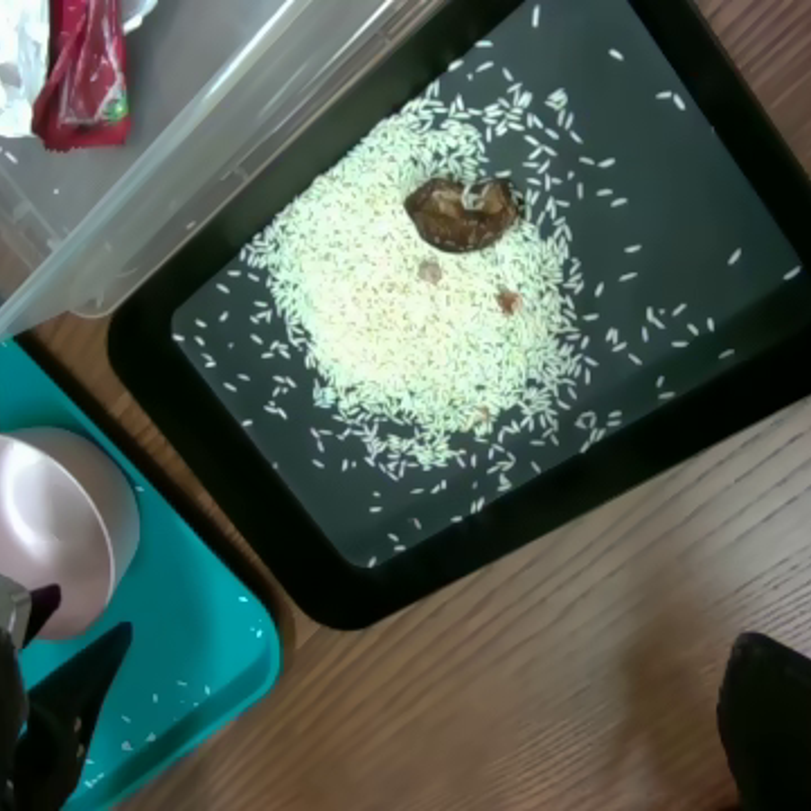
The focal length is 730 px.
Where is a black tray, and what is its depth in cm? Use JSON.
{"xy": [787, 293], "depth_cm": 28.4}
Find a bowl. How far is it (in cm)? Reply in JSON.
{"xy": [25, 498], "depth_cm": 41.2}
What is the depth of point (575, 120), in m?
0.28
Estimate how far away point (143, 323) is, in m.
0.36
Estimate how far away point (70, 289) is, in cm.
30.6
